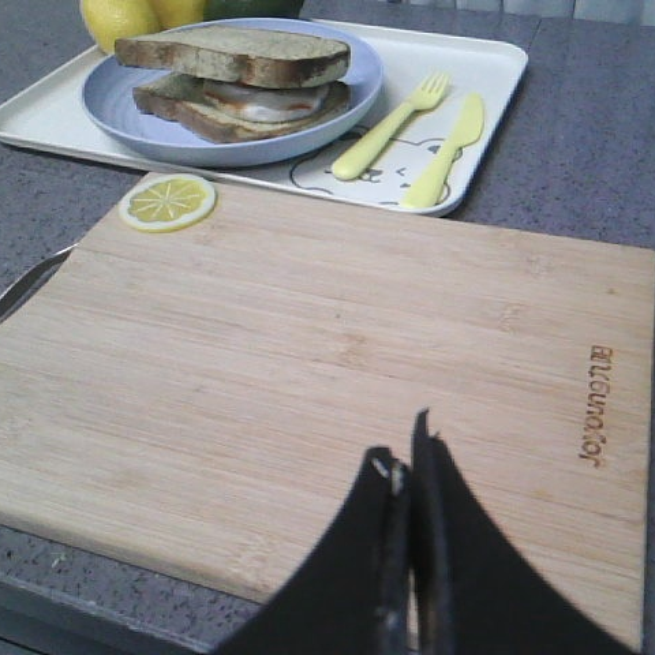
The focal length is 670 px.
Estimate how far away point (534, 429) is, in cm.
29.8
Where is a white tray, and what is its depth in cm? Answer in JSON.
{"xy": [47, 119], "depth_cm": 54.2}
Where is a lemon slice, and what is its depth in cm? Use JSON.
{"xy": [168, 204], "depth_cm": 42.3}
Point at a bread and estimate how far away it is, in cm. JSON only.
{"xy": [258, 57], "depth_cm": 44.4}
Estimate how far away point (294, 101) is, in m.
0.477
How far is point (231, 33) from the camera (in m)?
0.503
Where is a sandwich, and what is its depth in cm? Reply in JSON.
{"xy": [240, 85], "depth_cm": 48.3}
